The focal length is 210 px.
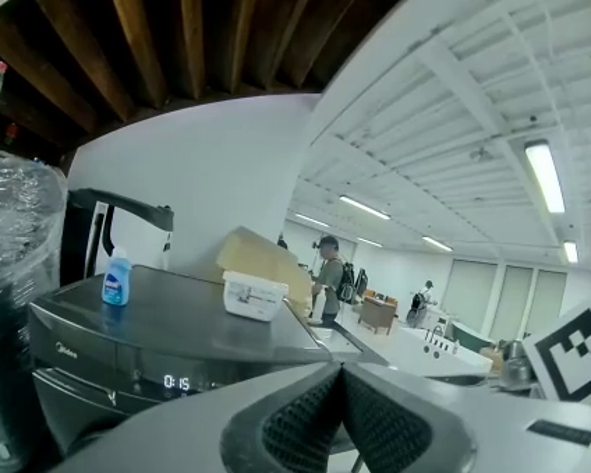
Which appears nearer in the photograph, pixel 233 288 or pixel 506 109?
pixel 233 288

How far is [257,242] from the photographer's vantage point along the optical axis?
1625mm

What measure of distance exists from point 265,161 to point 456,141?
6.194 ft

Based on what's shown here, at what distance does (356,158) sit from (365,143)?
0.287m

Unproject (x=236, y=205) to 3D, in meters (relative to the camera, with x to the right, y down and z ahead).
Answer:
(-0.480, -0.250, 1.721)

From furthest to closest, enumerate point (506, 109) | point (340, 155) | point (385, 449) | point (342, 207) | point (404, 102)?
point (342, 207) > point (340, 155) > point (404, 102) > point (506, 109) > point (385, 449)

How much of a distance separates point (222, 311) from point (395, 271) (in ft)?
18.883

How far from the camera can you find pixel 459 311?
414.8 centimetres

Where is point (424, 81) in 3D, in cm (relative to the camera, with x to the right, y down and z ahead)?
(94.6, -127.0, 129.2)

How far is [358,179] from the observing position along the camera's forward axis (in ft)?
11.390

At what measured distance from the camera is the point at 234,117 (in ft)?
5.304

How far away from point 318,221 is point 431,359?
3926 mm

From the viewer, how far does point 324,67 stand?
1.494 m

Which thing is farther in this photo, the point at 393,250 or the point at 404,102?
the point at 393,250

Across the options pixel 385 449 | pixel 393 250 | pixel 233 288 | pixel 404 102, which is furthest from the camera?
pixel 393 250

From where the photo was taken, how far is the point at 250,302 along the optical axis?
50.6cm

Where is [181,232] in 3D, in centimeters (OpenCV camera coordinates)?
(-86.3, -4.4, 155.8)

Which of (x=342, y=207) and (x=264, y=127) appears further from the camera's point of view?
(x=342, y=207)

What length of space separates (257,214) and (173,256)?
0.739m

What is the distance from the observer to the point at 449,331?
3.938 metres

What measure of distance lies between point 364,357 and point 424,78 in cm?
207.2

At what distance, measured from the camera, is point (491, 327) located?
346.0 cm

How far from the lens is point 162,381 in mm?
263
